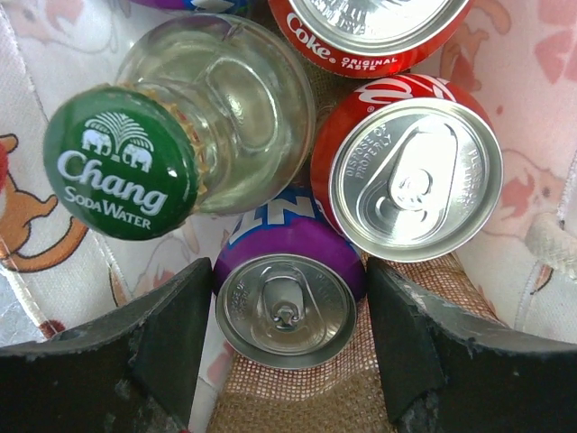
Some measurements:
The purple can at <287, 314> lies at roughly 12.5 centimetres from the camera.
The distance from the camera to the green-capped soda bottle at <122, 162> is 7.5 centimetres.
The distance between the lens and the red Coke can at <415, 180> is 10.8 centimetres.
Relative to the camera, pixel <101, 388> sits at a depth of 6.1 centimetres.
